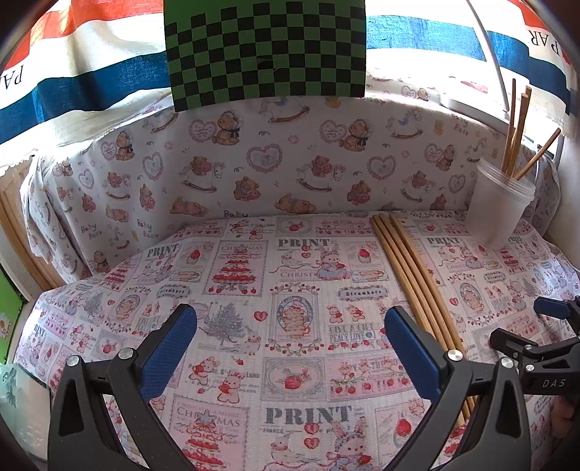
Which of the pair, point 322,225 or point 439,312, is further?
point 322,225

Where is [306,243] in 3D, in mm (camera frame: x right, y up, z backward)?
(19, -1, -233)

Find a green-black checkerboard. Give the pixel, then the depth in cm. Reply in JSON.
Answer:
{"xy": [265, 51], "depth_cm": 13.1}

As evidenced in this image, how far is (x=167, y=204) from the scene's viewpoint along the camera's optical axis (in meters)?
0.24

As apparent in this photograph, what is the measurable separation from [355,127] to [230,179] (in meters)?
0.14

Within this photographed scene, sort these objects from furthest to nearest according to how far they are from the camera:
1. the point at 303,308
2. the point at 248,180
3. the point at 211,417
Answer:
the point at 248,180 > the point at 303,308 > the point at 211,417

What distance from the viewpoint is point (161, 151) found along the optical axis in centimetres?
20.0

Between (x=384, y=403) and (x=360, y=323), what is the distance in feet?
0.22

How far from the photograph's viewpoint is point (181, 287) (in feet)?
0.62

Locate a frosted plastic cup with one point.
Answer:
(502, 207)

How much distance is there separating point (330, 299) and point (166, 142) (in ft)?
0.74

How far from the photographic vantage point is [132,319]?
0.17m

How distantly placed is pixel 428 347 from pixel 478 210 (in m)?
0.26

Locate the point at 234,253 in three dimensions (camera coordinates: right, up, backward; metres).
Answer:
(-0.056, -0.012, -0.226)

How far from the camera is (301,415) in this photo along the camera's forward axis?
10.8 cm

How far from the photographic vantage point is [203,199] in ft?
0.81

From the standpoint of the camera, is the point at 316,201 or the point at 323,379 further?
the point at 316,201

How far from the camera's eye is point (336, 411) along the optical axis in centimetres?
10.8

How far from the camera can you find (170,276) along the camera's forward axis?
7.97 inches

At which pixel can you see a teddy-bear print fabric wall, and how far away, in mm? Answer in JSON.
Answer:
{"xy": [276, 159], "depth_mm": 223}
